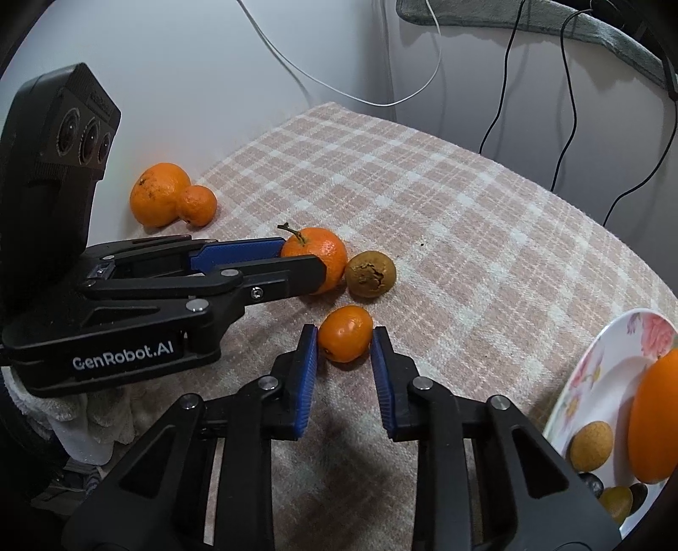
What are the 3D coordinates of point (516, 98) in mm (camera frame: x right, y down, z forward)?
(252, -244, 252)

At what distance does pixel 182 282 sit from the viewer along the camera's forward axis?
0.075 meters

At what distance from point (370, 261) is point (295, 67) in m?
0.313

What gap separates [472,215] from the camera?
165 millimetres

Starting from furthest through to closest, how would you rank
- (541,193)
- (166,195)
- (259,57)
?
1. (259,57)
2. (166,195)
3. (541,193)

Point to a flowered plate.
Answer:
(593, 368)

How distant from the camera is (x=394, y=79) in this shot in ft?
1.261

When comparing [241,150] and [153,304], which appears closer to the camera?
[153,304]

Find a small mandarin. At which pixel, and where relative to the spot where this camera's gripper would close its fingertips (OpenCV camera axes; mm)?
(345, 332), offset (0, -8, -17)

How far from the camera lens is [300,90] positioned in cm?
30.3

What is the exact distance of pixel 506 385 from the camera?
0.338 feet

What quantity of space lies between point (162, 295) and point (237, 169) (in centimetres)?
22.9

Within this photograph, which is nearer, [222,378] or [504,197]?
[222,378]

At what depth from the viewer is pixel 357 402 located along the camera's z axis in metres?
0.114

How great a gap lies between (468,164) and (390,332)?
0.540 feet

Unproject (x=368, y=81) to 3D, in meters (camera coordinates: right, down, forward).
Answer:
(0.046, -0.325, 0.369)

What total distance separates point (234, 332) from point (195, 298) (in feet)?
0.260

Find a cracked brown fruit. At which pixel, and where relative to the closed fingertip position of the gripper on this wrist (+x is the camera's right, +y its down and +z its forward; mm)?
(371,274), offset (14, -33, 4)

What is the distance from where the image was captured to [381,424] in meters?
0.106

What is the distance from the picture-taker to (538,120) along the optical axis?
24.7 centimetres
